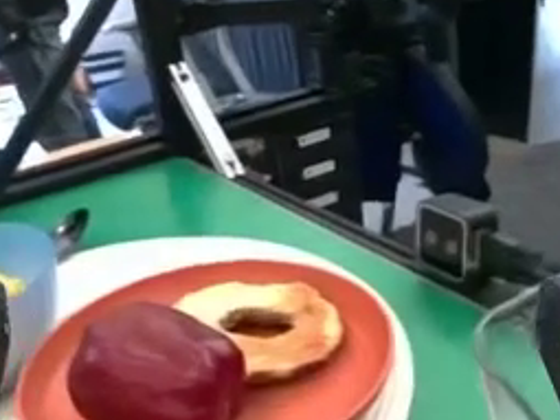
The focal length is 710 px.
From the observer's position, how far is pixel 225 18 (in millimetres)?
966

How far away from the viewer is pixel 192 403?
1.055 feet

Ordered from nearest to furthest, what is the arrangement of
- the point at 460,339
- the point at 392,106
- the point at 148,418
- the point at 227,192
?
the point at 148,418, the point at 460,339, the point at 227,192, the point at 392,106

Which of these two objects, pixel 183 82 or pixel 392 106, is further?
pixel 392 106

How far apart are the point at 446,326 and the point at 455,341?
1.6 centimetres

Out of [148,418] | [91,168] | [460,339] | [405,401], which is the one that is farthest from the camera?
[91,168]

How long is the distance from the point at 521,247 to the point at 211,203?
1.007ft

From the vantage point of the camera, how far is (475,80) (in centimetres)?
343.4

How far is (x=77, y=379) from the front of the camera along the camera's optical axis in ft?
1.103

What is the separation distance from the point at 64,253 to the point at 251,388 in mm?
275

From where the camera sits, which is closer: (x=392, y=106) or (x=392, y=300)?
(x=392, y=300)

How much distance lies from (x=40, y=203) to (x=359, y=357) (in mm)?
457

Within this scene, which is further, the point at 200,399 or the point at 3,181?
the point at 3,181

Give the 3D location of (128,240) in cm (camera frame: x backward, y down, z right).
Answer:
(-61.7, 2.7, -13.5)

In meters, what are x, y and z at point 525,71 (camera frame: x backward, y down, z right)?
(-3.222, -0.610, 1.066)

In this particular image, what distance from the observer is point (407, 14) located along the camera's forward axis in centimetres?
93.4

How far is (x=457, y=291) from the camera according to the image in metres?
0.471

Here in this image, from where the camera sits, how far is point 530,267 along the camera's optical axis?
0.443 meters

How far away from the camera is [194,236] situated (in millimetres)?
600

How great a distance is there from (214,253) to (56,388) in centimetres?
19.8

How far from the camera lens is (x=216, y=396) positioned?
1.071 ft

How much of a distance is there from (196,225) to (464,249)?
25.3 cm

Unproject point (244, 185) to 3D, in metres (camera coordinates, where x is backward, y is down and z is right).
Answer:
(-0.710, -0.024, -0.037)
